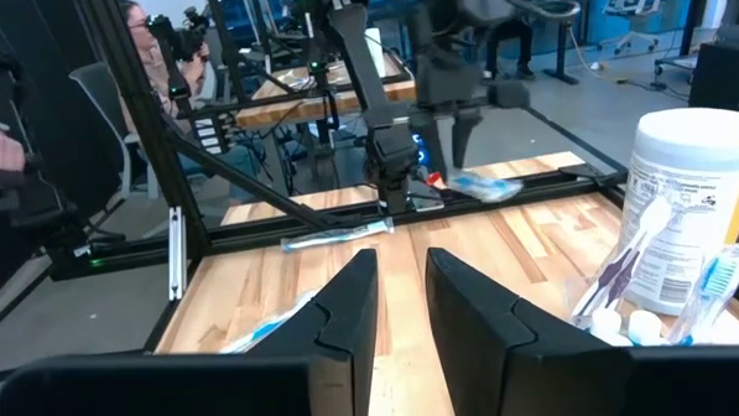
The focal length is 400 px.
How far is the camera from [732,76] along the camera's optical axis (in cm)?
270.2

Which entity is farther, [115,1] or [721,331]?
[115,1]

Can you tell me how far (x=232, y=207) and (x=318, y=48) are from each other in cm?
107.1

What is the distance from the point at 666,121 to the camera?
414mm

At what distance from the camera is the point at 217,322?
1.874 feet

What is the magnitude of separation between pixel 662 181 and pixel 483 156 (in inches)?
103.74

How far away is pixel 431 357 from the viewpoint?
0.464 metres

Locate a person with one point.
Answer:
(150, 43)

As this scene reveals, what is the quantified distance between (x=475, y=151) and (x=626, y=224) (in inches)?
105.00

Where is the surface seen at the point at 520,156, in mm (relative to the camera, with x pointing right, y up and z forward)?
(1071, 365, 2846)

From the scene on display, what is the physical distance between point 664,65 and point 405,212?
4470mm

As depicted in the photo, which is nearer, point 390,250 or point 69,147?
point 390,250

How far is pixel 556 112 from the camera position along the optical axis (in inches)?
137.42

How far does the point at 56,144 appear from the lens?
2810mm

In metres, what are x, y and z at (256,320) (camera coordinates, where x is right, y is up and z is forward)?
(-0.157, -0.156, 0.564)

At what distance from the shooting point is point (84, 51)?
3.321m

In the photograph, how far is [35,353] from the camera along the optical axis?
5.987 ft

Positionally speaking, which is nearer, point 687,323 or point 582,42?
point 687,323
